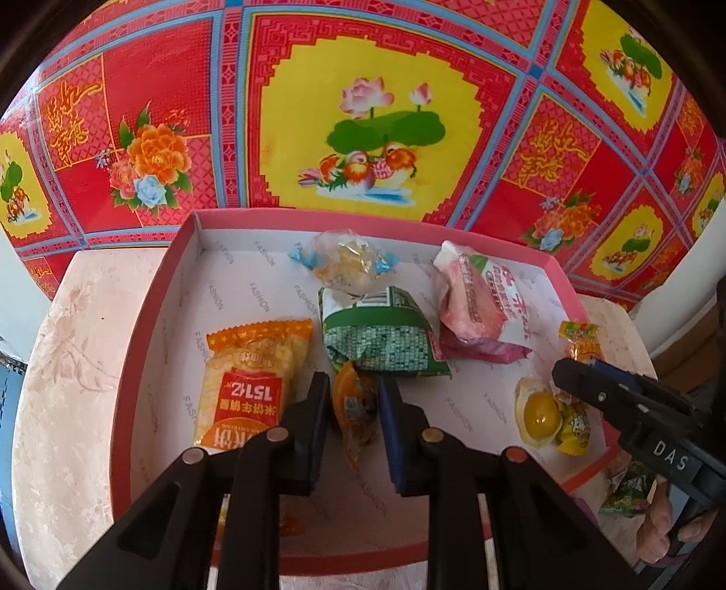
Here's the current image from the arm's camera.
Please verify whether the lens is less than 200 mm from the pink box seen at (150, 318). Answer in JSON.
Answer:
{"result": true}
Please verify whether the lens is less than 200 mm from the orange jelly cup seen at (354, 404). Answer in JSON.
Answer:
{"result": true}
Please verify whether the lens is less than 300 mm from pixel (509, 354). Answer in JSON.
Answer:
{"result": true}
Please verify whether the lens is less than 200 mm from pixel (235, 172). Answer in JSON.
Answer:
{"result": true}
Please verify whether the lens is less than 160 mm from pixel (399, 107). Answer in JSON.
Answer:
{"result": true}
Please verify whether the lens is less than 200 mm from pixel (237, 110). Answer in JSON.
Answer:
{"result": true}
